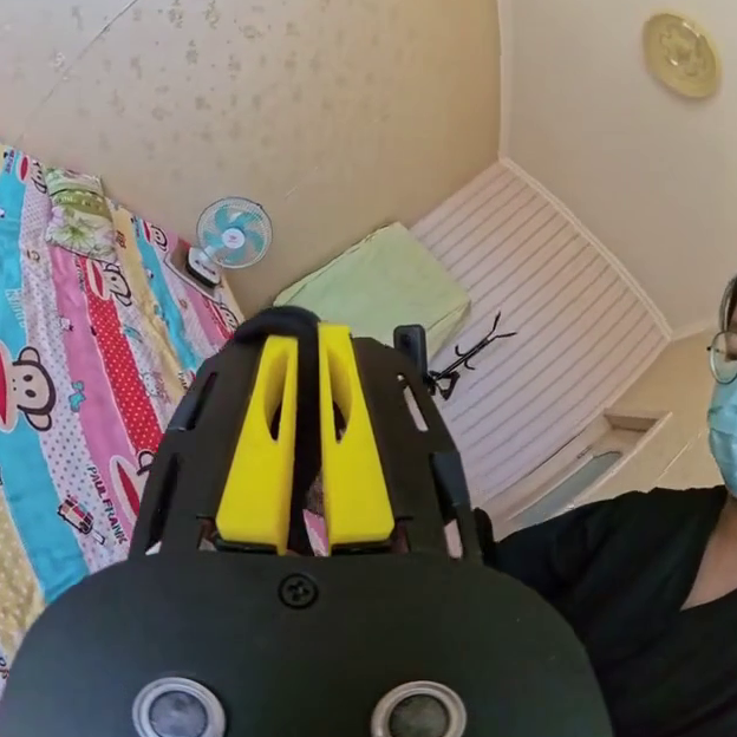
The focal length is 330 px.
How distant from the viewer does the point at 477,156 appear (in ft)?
9.111

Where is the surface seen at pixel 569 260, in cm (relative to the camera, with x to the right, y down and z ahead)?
(198.1, -97.1, 281.8)

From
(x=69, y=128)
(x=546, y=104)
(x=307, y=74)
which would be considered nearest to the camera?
(x=69, y=128)

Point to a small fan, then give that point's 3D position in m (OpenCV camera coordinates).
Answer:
(233, 232), at (-0.691, -0.702, 1.523)

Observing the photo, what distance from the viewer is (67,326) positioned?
2.277 ft

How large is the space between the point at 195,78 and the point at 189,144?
34.8cm

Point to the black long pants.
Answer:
(288, 328)

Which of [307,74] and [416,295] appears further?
[416,295]

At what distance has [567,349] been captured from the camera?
2.699 meters

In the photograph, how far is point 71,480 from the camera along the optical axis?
1.693ft

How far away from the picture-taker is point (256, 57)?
40.88 inches

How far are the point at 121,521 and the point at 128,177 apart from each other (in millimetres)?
1530

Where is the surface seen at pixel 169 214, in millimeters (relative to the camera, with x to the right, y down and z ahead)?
(-1094, -848, 1491)

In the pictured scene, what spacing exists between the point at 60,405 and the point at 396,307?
237.6cm

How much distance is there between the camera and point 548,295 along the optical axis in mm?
2791

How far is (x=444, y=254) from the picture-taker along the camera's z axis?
3.010 metres

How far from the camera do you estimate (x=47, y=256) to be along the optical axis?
714 mm

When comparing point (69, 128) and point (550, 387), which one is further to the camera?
point (550, 387)

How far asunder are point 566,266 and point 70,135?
374.9 centimetres
